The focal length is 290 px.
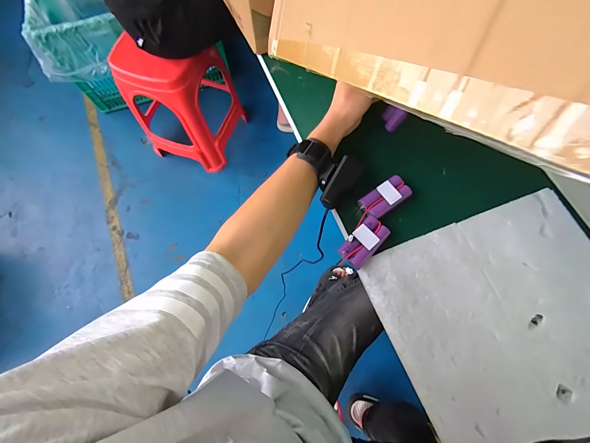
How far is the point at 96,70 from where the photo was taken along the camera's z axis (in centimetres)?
110.1

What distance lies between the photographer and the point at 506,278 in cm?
34.9

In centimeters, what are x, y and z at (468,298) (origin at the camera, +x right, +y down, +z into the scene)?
(20.7, 9.1, 34.2)

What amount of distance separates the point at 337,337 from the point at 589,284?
14.26 inches

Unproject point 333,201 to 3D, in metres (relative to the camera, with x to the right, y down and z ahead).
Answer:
(0.052, -0.026, 0.382)

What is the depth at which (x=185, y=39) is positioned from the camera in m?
0.807

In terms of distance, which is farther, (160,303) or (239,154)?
(239,154)

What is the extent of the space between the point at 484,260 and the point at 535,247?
0.066m

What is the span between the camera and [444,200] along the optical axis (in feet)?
1.285

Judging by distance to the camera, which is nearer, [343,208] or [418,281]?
[418,281]

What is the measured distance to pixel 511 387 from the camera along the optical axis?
312mm

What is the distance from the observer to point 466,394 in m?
0.311

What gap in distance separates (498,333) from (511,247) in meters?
0.109

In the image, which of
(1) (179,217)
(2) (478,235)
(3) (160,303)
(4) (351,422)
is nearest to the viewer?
(3) (160,303)

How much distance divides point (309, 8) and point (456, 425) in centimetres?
46.7

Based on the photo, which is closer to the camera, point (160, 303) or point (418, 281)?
point (160, 303)

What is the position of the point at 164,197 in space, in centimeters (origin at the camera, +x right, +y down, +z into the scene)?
(-54.5, -10.2, 120.0)

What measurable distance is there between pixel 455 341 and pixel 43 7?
5.453ft

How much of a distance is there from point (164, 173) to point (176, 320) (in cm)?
116.3

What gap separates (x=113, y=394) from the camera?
6.39 inches

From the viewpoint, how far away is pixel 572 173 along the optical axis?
4.84 inches

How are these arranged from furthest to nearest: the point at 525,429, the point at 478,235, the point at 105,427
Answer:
the point at 478,235 → the point at 525,429 → the point at 105,427

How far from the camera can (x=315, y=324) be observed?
54.5cm
